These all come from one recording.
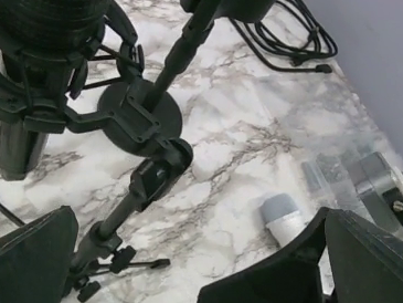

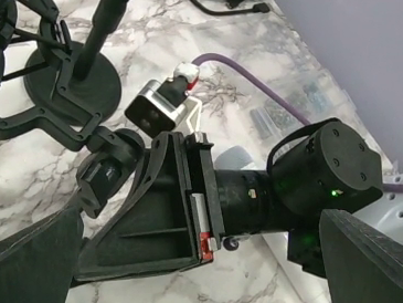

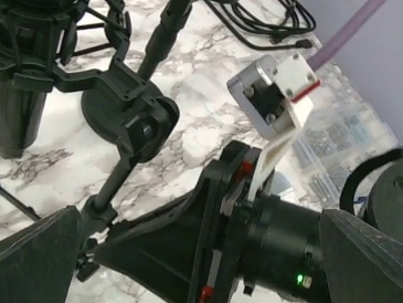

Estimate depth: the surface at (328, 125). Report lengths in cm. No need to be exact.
Close to 72 centimetres.
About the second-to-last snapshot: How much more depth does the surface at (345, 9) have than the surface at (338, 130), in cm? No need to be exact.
Around 44 centimetres deeper.
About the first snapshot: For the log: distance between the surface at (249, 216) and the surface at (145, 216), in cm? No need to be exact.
I'd say 14 centimetres.
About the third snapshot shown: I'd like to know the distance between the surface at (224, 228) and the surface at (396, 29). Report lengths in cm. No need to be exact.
Around 66 centimetres, point to point.
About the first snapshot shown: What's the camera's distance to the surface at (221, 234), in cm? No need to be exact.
53 centimetres, roughly.
